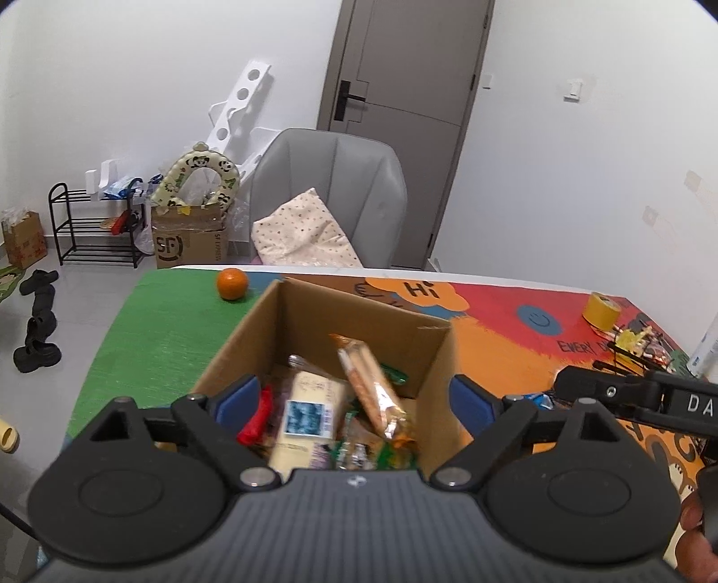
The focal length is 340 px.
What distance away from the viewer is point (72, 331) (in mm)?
1172

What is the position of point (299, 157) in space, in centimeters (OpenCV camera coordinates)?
(-17.4, -44.1, 96.0)

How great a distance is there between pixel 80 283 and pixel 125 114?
1007 mm

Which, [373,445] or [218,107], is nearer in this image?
[373,445]

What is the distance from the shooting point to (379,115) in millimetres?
1686

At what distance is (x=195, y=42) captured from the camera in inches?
48.34

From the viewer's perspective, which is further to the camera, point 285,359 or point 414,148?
point 414,148

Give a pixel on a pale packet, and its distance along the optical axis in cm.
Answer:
[307, 415], 22.5 cm

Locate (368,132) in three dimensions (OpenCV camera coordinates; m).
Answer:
(0.072, -0.952, 1.739)

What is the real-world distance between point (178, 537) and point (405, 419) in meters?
0.202

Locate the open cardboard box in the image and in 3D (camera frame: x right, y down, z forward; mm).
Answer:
(359, 323), at (3, 20, 289)

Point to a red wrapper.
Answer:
(256,419)

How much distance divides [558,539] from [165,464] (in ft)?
0.253

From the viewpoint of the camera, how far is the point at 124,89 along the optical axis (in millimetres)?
1250

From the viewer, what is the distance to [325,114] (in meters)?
1.632

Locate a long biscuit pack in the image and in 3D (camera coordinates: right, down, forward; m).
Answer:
(370, 388), at (0.011, 0.064, 0.239)

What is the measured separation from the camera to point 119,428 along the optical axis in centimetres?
7.7

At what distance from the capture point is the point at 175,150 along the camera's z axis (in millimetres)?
1547

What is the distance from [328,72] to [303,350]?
1744 millimetres

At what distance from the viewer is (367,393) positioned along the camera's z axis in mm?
238

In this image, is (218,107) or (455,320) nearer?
(455,320)
